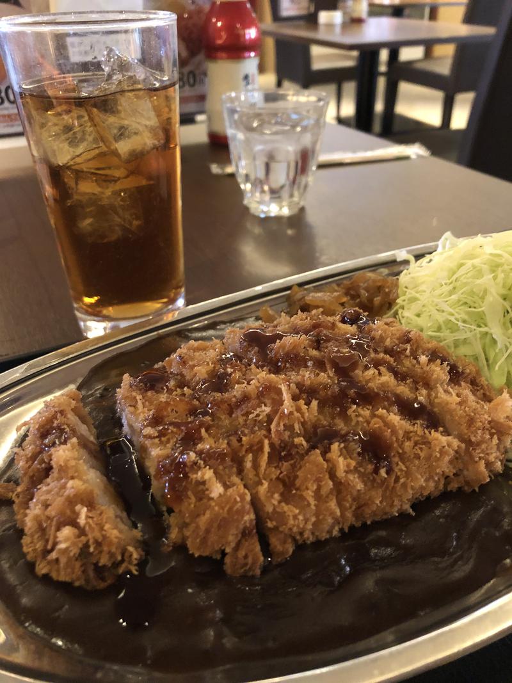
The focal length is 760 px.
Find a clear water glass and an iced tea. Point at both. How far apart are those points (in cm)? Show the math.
Clear water glass: pixel (274, 146), depth ~ 46.7 cm
Iced tea: pixel (111, 190), depth ~ 35.1 cm
Difference across the image ~ 9.3 cm
Depth difference = 46.7 - 35.1 = 11.6 cm
Distance = sqrt(difference across the image**2 + depth difference**2) = sqrt(9.3**2 + 11.6**2) = 14.9 cm
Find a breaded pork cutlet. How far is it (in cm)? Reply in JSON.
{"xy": [71, 500], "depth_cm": 27.5}
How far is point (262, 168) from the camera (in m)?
0.48
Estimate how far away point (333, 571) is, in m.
0.28
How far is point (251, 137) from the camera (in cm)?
47.3
